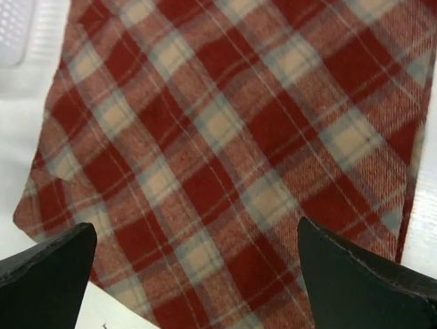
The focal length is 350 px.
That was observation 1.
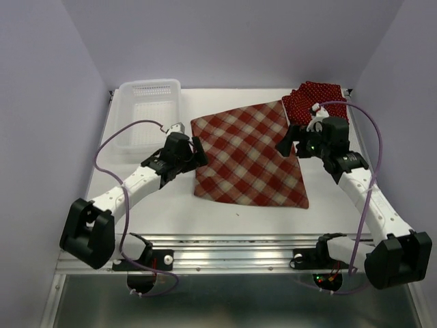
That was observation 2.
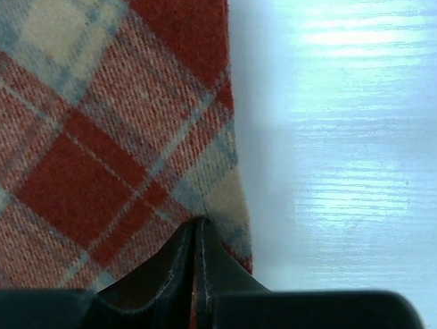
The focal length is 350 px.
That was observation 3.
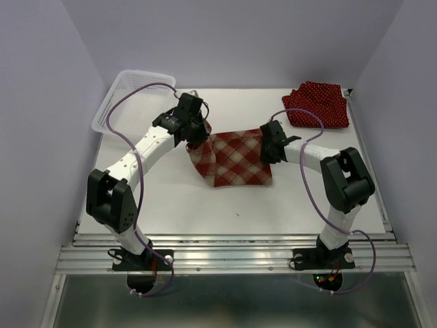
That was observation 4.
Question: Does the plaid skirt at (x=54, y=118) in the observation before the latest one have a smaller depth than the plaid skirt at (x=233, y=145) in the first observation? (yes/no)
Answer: Yes.

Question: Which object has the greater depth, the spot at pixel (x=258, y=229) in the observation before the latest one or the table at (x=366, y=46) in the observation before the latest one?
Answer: The spot at pixel (x=258, y=229) in the observation before the latest one.

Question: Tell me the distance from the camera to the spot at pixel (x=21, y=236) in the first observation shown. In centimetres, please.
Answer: 44.4cm.

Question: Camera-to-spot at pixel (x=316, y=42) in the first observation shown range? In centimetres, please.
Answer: 33.3cm.

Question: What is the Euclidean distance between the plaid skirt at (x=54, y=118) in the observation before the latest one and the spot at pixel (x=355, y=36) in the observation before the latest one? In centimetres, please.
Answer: 11.3cm.

